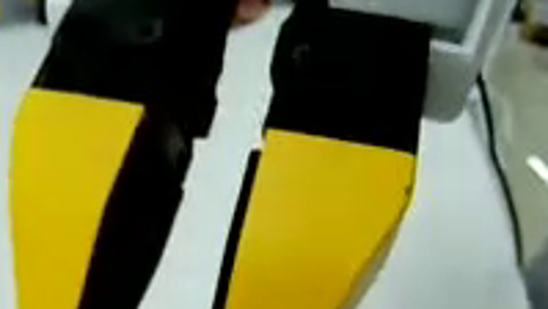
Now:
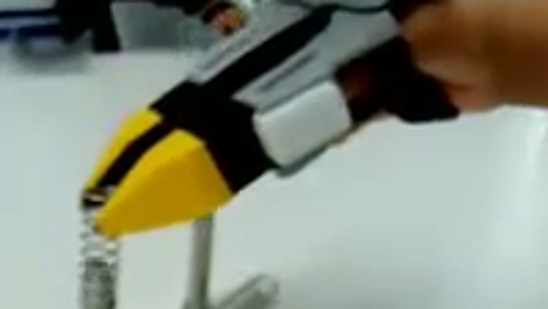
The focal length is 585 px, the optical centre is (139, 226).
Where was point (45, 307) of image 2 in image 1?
out of view
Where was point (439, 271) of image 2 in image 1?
hidden
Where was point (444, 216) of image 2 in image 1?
hidden
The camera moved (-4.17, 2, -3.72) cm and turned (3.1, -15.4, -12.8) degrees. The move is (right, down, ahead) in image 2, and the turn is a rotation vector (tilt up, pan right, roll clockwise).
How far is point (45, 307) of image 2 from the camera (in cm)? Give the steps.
Same point in image 1: out of view, so can't triangulate
Estimated depth ≈ 31.2 cm
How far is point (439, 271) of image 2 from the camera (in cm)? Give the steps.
Same point in image 1: hidden, so can't triangulate
Estimated depth ≈ 35.8 cm
